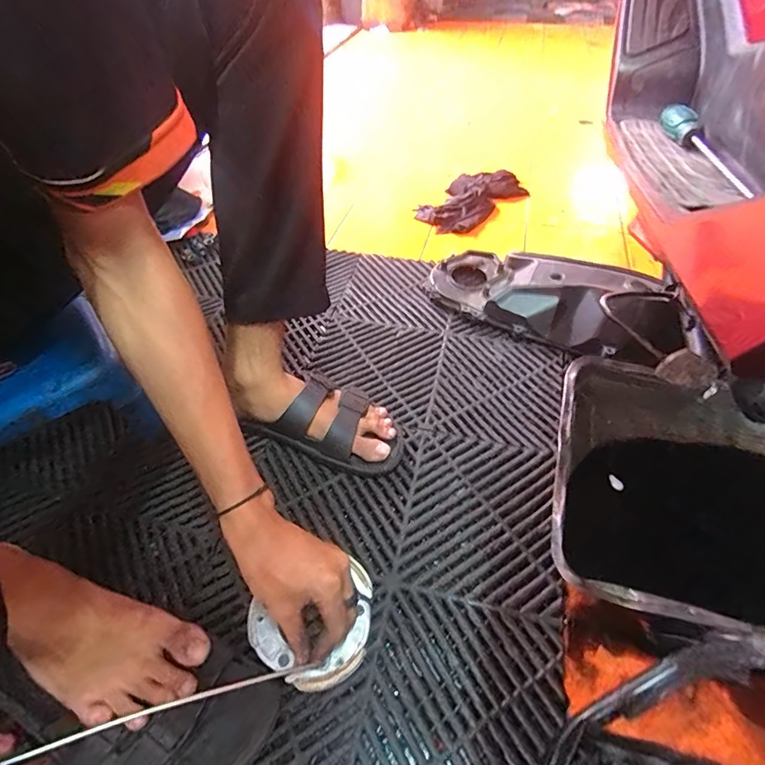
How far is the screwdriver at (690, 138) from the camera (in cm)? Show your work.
Edges: (659, 117), (754, 194)
True span parallel to the image plane: about 13.5 cm
Span in the image = sqrt((754 - 659)^2 + (194 - 117)^2) = 122 px
Focal length: about 430 px
Depth = focal length * true span / span in the image = 430 * 13.5 / 122 = 47.6 cm
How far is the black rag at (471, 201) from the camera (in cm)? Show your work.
Edges: (430, 225), (513, 173)
True span parallel to the image plane: about 22.8 cm
Span in the image = sqrt((513 - 430)^2 + (225 - 173)^2) = 98 px
Depth = focal length * true span / span in the image = 430 * 22.8 / 98 = 100.0 cm
